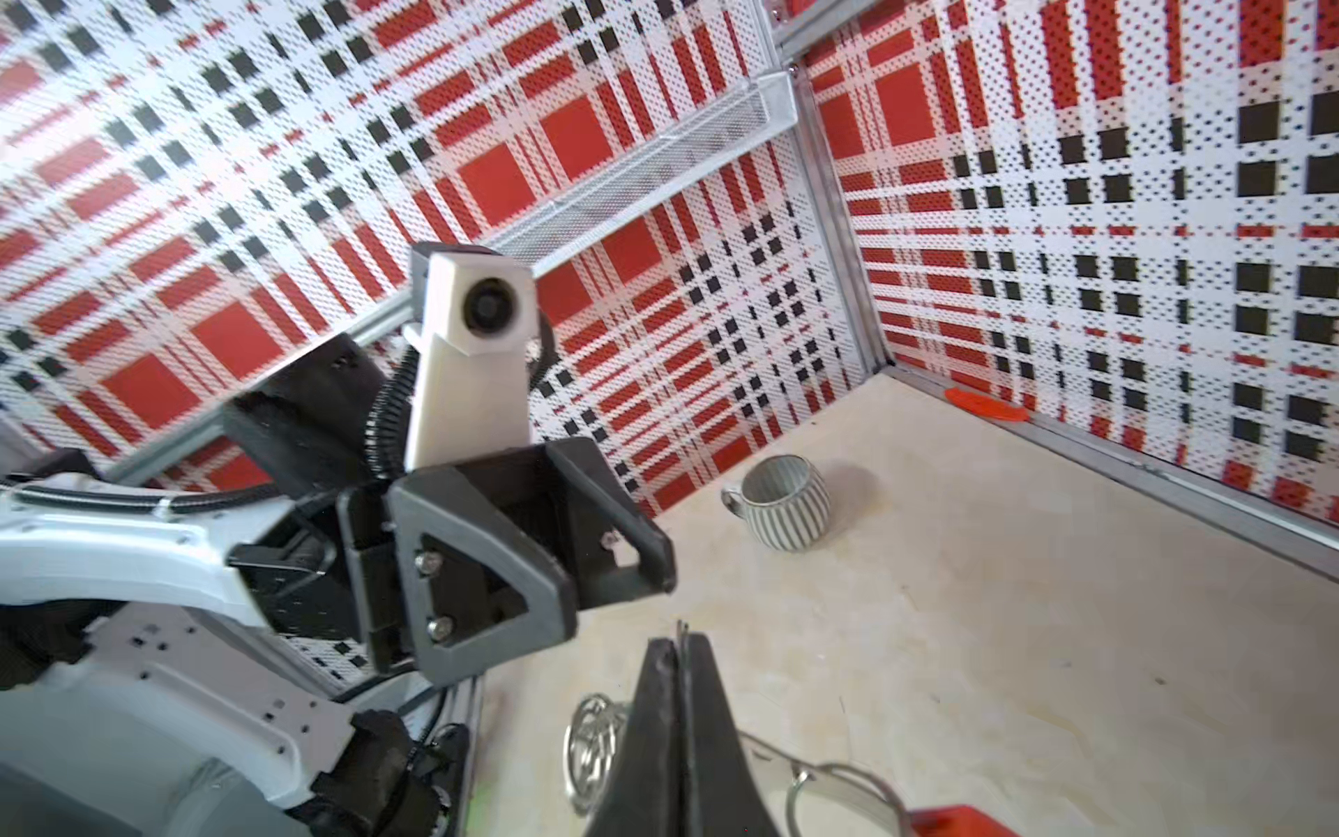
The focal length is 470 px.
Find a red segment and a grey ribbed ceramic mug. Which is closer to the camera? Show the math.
Red segment: at (150, 390), depth ≈ 56.6 cm
Grey ribbed ceramic mug: at (778, 515), depth ≈ 51.2 cm
Depths: 51.2 < 56.6
Answer: grey ribbed ceramic mug
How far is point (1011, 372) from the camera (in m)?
0.578
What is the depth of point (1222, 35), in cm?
27.7
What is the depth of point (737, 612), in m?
0.518
